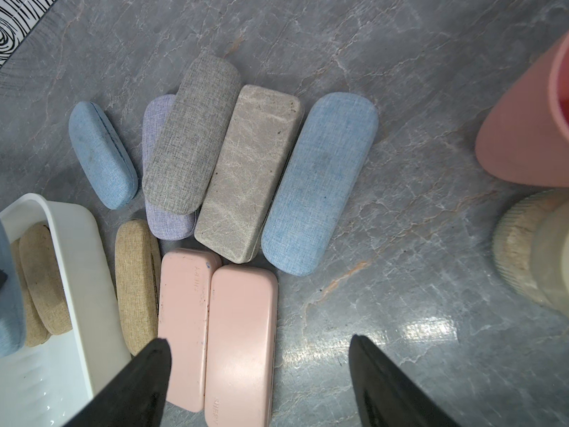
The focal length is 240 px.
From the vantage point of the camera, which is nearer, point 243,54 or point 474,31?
point 474,31

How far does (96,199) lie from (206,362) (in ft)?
0.92

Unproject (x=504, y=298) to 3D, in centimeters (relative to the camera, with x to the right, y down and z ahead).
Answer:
(17.2, 6.3, 20.8)

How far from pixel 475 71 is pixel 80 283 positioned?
0.45 meters

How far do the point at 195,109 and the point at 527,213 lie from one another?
274mm

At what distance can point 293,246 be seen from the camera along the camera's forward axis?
8.58 inches

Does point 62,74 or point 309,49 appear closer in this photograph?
point 309,49

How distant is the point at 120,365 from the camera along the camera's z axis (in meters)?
0.29

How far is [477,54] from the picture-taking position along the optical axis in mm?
214

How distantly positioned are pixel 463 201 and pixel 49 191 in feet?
1.90

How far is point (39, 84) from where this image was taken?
385 mm

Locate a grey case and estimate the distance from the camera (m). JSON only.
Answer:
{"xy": [191, 137], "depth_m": 0.225}

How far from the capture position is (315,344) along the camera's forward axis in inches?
9.79

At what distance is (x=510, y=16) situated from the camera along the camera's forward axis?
0.686ft

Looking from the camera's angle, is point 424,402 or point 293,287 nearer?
point 424,402

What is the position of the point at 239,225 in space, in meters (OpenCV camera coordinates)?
(-0.046, 0.011, 0.235)

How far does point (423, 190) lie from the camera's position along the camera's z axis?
224 mm

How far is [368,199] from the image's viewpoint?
0.24m
